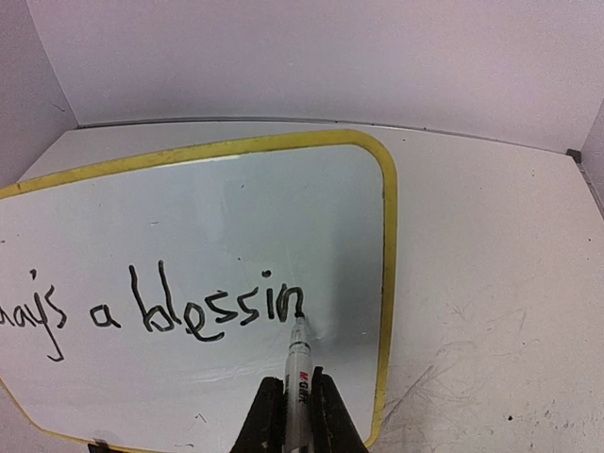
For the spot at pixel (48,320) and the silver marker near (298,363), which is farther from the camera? the spot at pixel (48,320)
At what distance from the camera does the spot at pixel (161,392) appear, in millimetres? roughly 164 mm
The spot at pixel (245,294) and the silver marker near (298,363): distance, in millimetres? roughly 48 mm
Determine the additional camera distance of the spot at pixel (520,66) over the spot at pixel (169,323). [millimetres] roughly 225 mm
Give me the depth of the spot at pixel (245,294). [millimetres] roughly 142 mm
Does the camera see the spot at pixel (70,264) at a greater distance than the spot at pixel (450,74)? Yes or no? no
